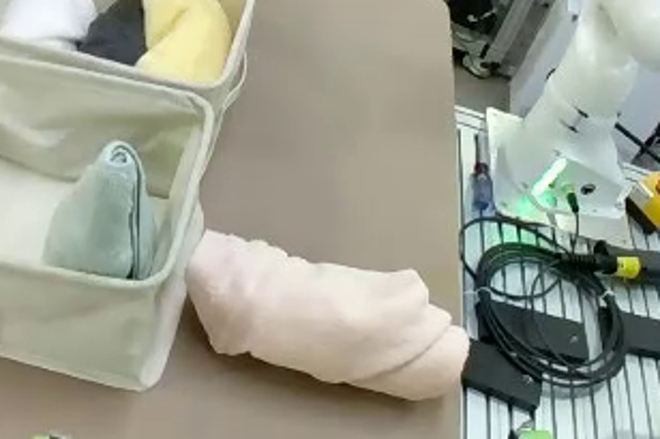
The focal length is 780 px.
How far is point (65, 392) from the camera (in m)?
0.596
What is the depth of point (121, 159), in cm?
48.3
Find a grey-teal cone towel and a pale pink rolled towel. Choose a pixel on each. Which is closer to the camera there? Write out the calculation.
Grey-teal cone towel: at (103, 215), depth ≈ 50.1 cm
Pale pink rolled towel: at (328, 324), depth ≈ 59.9 cm
Compare the depths: 50.1 < 59.9
Closer to the camera: grey-teal cone towel
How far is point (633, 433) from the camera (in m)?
0.882
